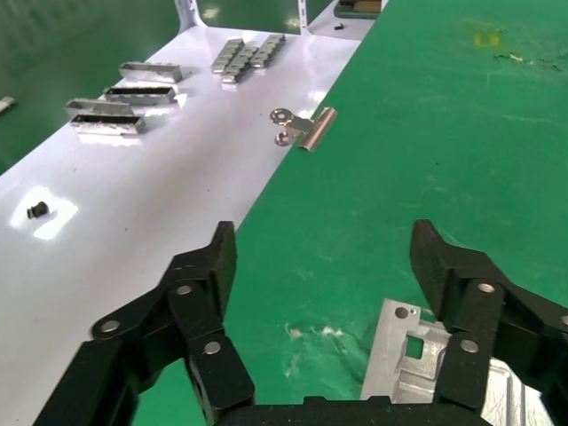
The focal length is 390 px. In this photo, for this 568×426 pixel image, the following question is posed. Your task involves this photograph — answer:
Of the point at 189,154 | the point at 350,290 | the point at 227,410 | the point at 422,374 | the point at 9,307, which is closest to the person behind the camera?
the point at 227,410

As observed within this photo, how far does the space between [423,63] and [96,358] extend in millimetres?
480

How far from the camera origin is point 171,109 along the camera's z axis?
651 millimetres

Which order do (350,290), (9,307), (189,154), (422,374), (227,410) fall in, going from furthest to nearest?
(189,154), (9,307), (350,290), (422,374), (227,410)

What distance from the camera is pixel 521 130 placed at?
1.209 feet

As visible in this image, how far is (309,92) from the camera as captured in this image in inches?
25.25

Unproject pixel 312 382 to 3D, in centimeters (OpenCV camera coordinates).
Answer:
(1.8, 10.3, 23.3)

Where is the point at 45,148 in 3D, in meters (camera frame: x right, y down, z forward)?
(-0.376, -0.101, 0.619)

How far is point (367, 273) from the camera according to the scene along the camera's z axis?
0.279 meters

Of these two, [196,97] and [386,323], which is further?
[196,97]

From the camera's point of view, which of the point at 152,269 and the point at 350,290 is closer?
the point at 350,290

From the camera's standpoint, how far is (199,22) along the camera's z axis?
2.800ft

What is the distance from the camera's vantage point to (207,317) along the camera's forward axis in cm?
10.3

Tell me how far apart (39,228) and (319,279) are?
41.2 cm

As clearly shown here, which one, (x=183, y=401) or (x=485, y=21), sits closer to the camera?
(x=183, y=401)

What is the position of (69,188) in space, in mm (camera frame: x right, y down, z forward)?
(-301, -34, 550)

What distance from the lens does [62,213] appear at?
520 millimetres

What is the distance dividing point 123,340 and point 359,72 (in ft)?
1.428

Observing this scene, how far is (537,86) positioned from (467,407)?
1.482 ft

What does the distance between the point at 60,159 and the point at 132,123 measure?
0.394 ft

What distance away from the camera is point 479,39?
0.489 meters

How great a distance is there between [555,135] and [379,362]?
0.291 metres

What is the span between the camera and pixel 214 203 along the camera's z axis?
0.499 m
